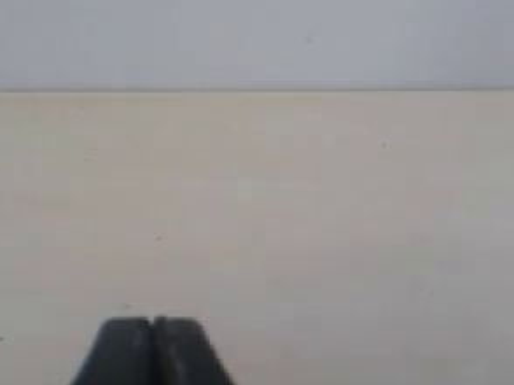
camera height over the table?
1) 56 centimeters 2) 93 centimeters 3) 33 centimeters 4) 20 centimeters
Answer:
3
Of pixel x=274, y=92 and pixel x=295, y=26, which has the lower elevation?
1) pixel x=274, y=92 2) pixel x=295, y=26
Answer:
1
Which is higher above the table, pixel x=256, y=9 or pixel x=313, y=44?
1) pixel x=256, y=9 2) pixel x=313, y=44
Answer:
1
